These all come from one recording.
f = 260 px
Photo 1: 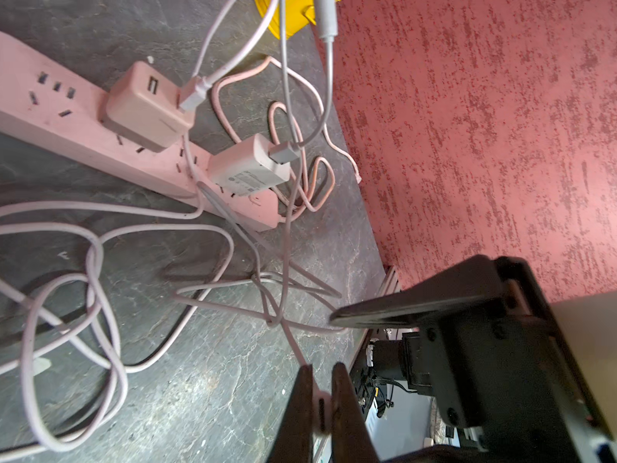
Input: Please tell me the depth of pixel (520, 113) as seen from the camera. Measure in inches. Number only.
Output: 20.7
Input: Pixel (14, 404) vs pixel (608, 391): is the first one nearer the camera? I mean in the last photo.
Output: No.
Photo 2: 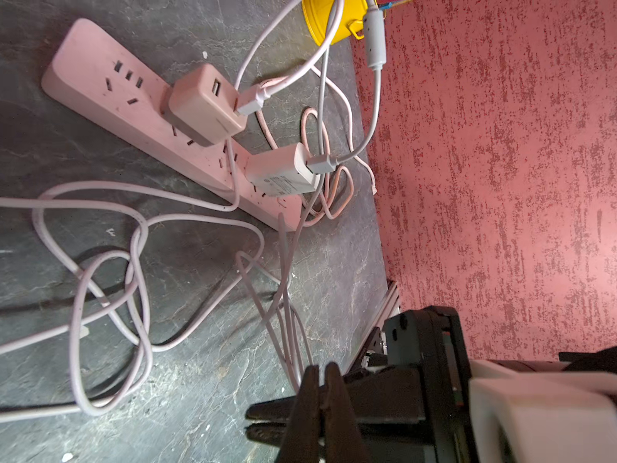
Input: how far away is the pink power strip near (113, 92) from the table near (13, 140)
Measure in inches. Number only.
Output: 2.2
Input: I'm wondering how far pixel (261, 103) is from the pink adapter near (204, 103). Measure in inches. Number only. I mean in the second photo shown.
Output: 1.4
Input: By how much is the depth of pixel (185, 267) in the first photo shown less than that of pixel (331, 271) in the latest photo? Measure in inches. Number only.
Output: 7.8
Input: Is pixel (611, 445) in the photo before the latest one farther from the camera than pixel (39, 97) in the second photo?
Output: No.
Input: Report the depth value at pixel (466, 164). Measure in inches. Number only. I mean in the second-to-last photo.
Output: 23.5
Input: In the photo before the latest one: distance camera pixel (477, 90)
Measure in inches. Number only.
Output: 21.6
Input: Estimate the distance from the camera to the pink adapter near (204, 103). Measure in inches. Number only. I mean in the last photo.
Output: 6.7
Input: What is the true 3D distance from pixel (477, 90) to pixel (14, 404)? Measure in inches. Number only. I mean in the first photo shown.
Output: 30.0
